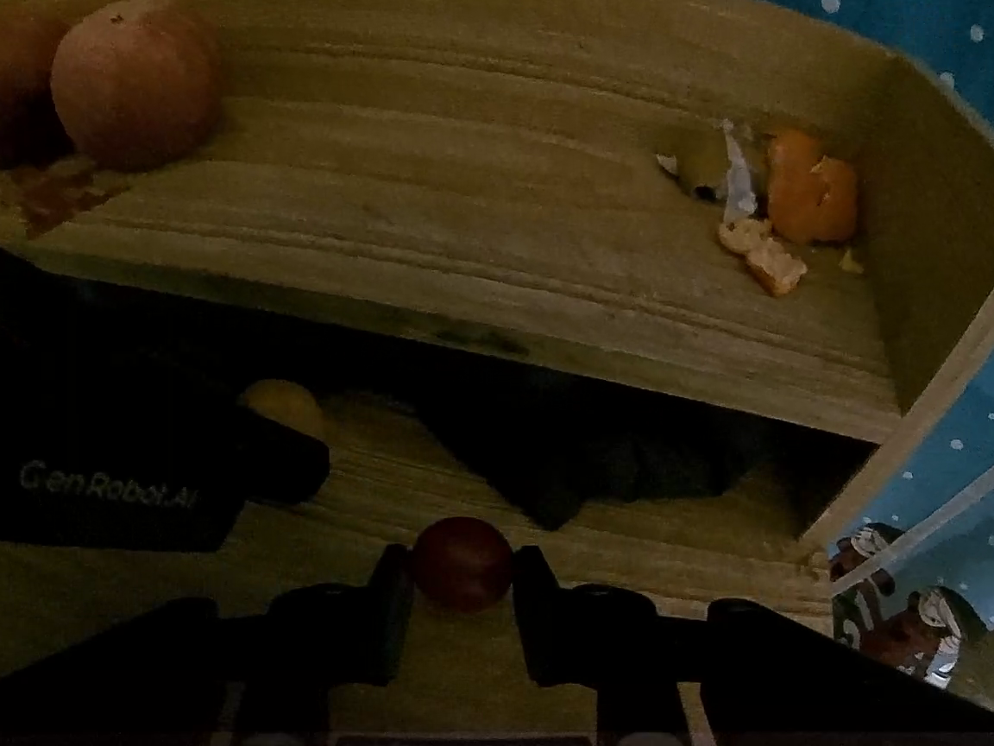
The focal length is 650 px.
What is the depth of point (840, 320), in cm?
16.3
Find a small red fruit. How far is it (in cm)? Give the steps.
Pixel: (462, 559)
Opposite edges: (460, 516), (460, 610)
Apparent size = 610 − 516 = 94 px
Physical size ≈ 2.2 cm
Depth = focal length × physical size / apparent size = 650 × 2.2 / 94 = 15.2 cm
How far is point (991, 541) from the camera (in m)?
0.249
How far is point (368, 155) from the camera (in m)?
0.200
